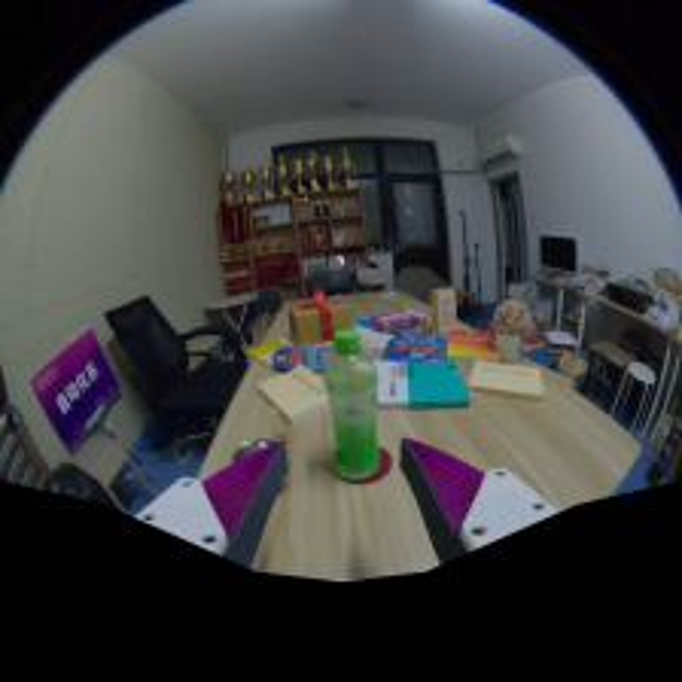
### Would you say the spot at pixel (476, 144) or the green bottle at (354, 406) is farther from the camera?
spot at pixel (476, 144)

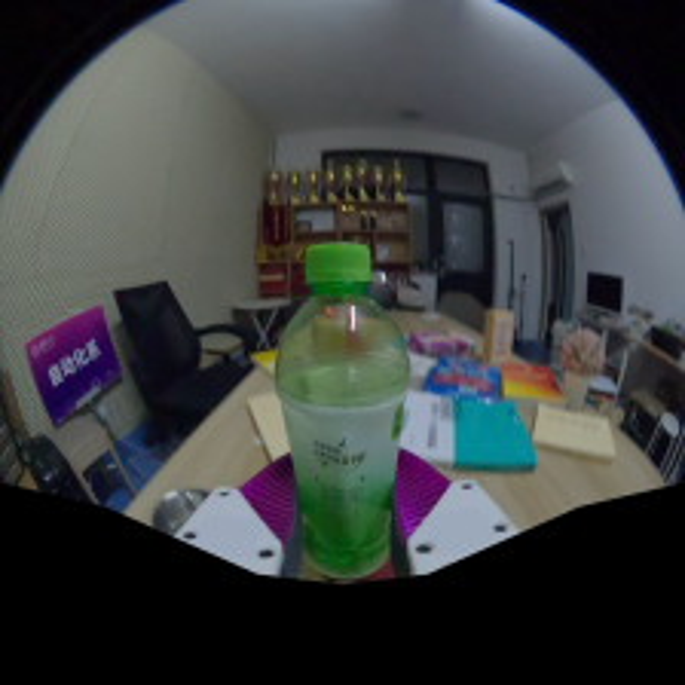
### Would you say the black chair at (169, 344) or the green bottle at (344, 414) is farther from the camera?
black chair

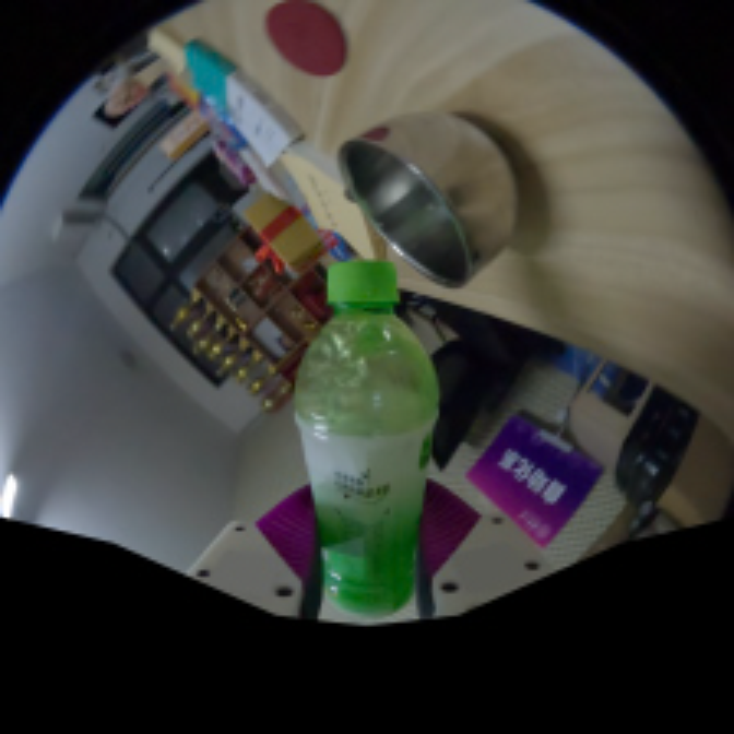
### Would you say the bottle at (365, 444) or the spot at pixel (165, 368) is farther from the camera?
spot at pixel (165, 368)

